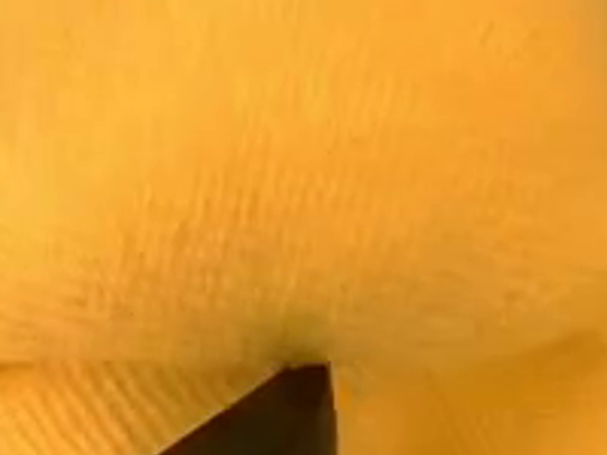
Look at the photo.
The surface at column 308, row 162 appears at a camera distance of 10.1 centimetres.
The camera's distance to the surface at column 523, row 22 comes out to 10.0 centimetres.
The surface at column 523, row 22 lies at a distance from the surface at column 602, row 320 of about 3.4 centimetres.
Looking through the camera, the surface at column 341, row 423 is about 11.2 centimetres away.
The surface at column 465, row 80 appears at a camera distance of 10.0 centimetres.
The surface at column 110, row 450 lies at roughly 10.8 centimetres from the camera.
